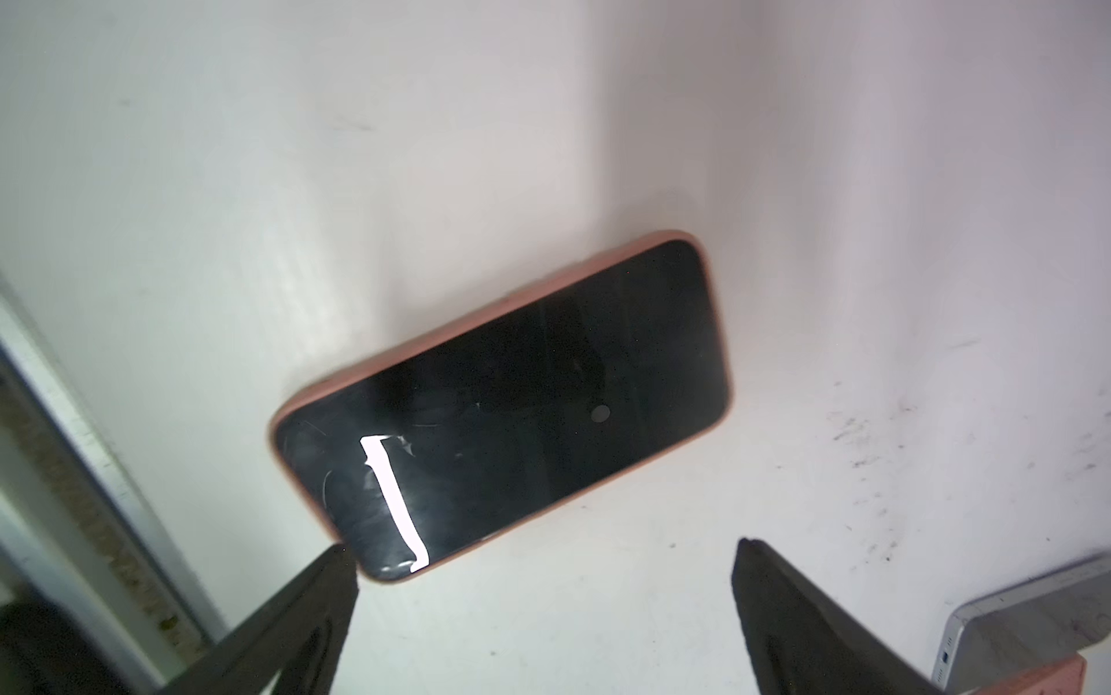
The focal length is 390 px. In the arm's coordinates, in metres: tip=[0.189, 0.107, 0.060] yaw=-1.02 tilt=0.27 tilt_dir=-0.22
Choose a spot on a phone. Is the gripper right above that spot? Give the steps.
Phone: pixel (460, 432)
Going straight down, the gripper lands at: (519, 461)
Offset right in the image ≈ -0.020 m
Offset up in the image ≈ 0.012 m
Image right, in the arm's axes = (cos(yaw), sin(yaw)) = (cos(-1.02), sin(-1.02)) = (0.523, -0.852)
Image up, in the arm's axes = (-sin(yaw), cos(yaw)) = (0.852, 0.523)
Move = offset right * image right + offset up * image up = -0.020 * (0.523, -0.852) + 0.012 * (0.852, 0.523) = (0.000, 0.023) m
Goal = tip + move = (0.189, 0.107) + (0.000, 0.023) = (0.189, 0.130) m
Distance to move = sqrt(0.000^2 + 0.023^2) = 0.023 m
Lined up (within 0.02 m)? 0.023 >= 0.02, so no
